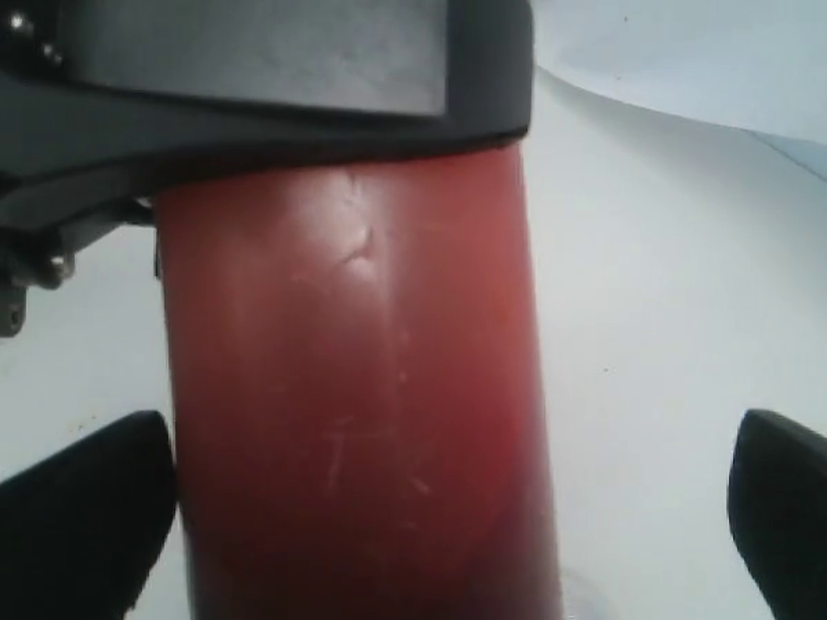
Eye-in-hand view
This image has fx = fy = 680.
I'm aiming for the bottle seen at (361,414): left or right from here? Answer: left
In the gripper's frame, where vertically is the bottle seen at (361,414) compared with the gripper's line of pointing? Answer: up: 3 cm
